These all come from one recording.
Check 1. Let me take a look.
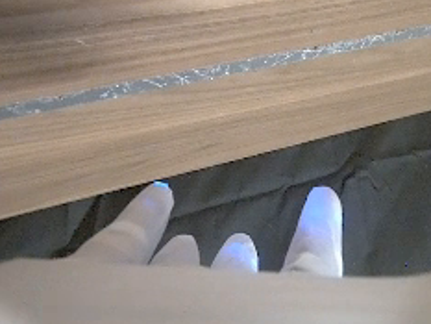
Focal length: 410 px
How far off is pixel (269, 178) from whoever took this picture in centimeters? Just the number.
58.7
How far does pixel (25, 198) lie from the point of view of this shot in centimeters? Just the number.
46.3
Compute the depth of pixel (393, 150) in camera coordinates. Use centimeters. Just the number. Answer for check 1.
64.5
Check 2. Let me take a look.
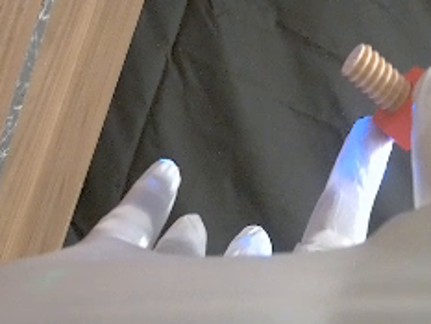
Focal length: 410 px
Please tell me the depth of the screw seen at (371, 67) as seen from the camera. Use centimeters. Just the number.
12.2
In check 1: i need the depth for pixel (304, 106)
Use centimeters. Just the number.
45.7
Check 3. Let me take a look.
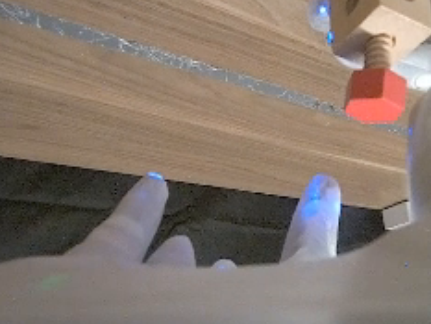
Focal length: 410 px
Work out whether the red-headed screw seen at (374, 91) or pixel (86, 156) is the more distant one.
pixel (86, 156)
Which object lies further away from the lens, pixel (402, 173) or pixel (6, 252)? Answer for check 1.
pixel (402, 173)
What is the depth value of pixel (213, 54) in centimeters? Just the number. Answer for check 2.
61.0
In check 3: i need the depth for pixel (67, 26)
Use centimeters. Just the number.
36.8
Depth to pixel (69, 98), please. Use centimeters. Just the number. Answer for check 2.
44.2
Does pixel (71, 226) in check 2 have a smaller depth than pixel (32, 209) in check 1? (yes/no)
no
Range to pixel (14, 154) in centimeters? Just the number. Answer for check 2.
35.6
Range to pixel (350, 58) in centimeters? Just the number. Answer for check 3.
18.0
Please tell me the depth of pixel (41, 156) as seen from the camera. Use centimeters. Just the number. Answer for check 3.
56.7
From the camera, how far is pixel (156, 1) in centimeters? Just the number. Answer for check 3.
34.7
